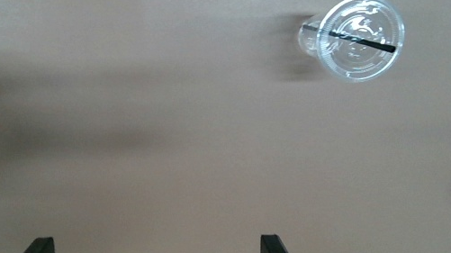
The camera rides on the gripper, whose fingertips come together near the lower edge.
What would it take, sideways and vertically, for the arm to point at the black straw (cm)? A rough figure will do. -> 23 centimetres to the right and 11 centimetres up, then it's aligned.
Along the approach axis, how far is the black straw ahead of the jaws (cm)? A rough figure will do. -> 20 centimetres more.
